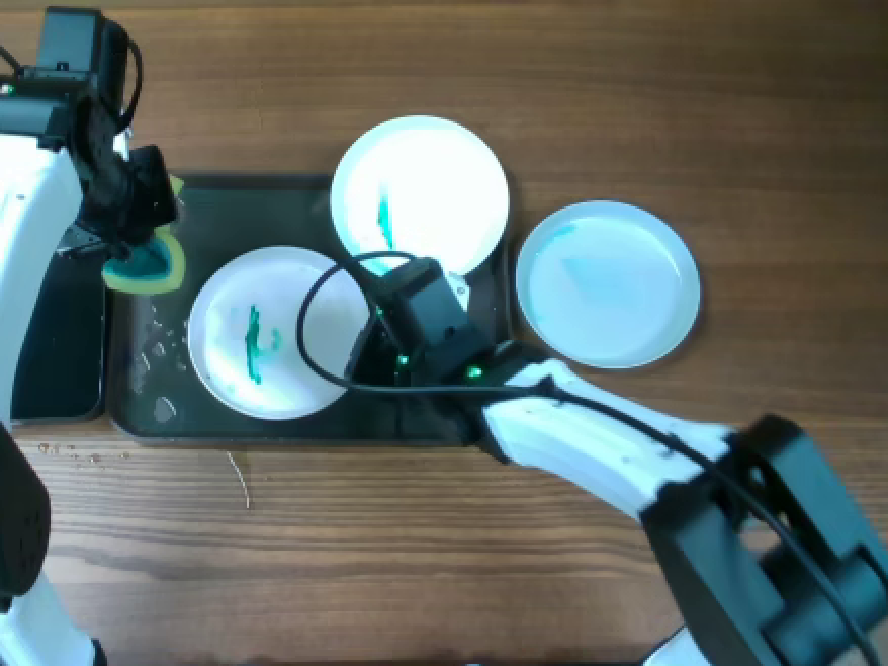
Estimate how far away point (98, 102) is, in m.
0.571
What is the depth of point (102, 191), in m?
0.650
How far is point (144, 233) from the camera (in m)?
0.746
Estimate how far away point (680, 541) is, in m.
0.446
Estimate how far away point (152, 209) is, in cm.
72.7
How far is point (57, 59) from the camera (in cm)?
61.4
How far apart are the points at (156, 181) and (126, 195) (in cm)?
4.4
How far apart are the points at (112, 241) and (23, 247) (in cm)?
23.1
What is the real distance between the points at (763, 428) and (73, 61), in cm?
47.7
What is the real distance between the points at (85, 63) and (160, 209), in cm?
14.1
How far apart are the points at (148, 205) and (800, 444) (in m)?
0.490
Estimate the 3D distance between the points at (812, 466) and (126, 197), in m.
0.490
